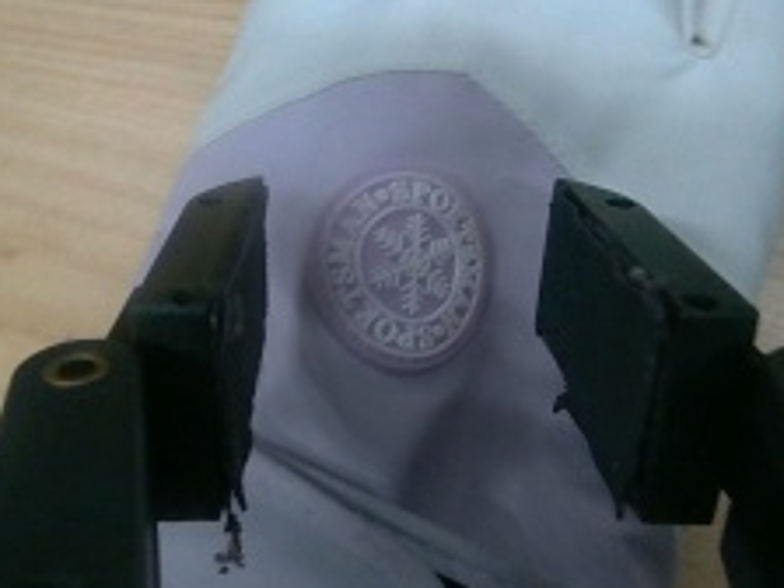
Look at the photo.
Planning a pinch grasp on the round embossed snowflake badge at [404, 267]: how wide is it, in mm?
22
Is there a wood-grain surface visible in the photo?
Yes, there is
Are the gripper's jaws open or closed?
Open
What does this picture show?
Two dark gripper jaws are positioned over a pale fabric item with a purplish section bearing a round emblem, on a light wood-grain surface.
